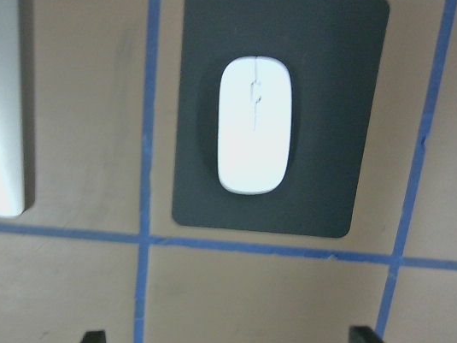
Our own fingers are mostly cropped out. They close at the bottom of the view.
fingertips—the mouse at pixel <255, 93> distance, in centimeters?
It's 20.9 cm.

